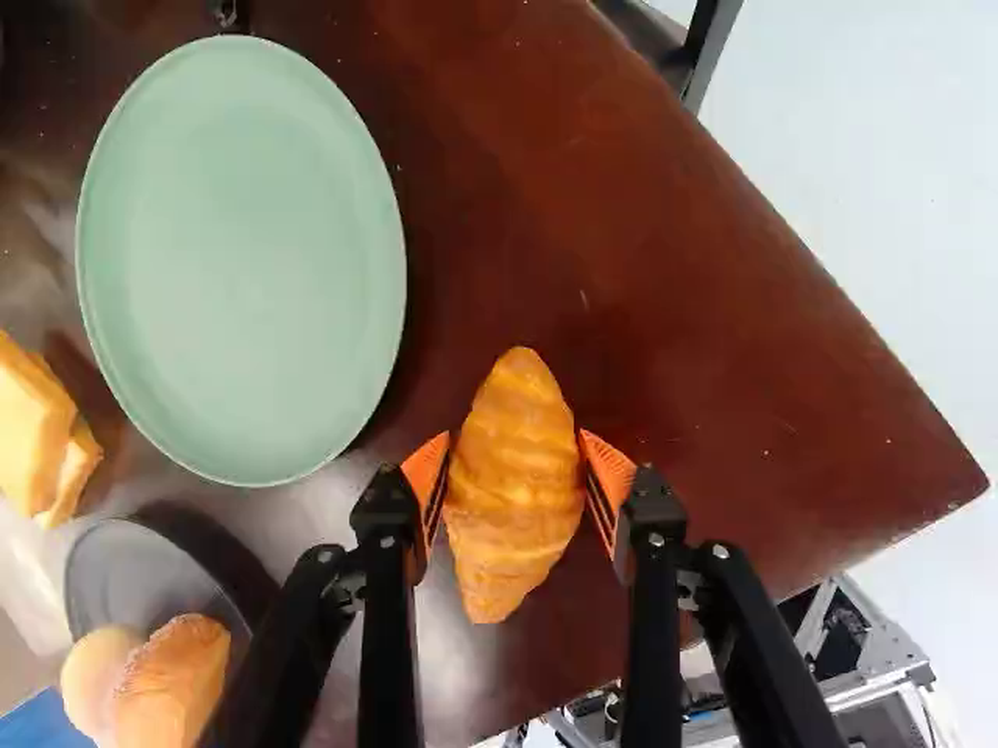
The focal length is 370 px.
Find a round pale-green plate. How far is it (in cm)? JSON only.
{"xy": [244, 259], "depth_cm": 22.2}
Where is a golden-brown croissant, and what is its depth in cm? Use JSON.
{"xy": [513, 496], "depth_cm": 15.7}
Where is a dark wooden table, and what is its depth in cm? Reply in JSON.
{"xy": [700, 318], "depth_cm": 17.0}
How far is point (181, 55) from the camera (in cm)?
19.9
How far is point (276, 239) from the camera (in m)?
0.213
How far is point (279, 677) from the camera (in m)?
0.087
